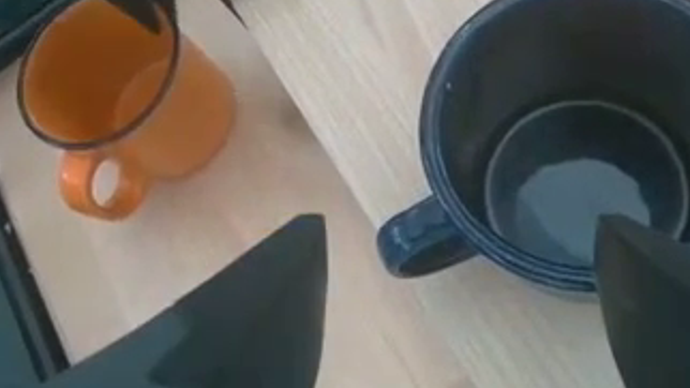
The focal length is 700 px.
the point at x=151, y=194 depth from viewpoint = 20.5 inches.
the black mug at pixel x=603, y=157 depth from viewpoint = 10.6 inches.
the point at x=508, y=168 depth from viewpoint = 10.8 inches.
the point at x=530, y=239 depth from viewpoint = 10.7 inches.
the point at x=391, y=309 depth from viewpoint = 17.4 inches.
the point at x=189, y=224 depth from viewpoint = 19.8 inches.
